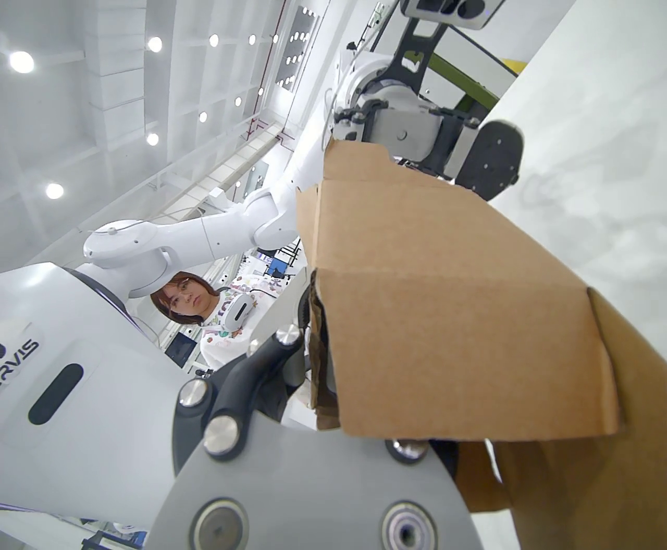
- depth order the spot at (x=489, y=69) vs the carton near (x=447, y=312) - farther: The spot at (x=489, y=69).
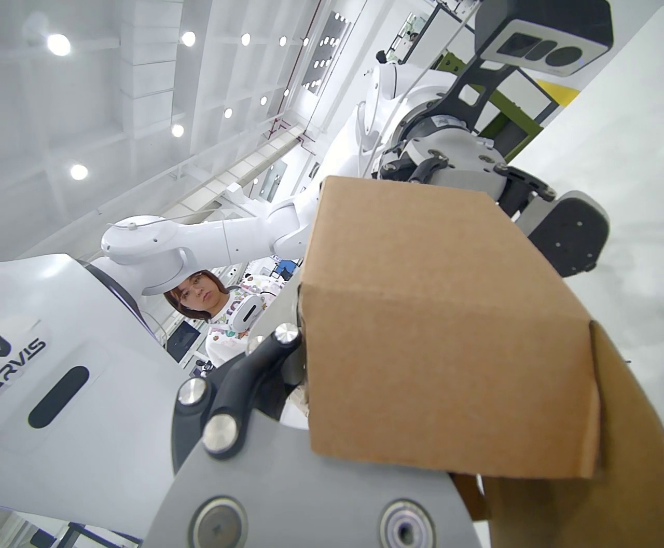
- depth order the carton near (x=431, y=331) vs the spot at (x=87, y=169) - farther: The spot at (x=87, y=169).
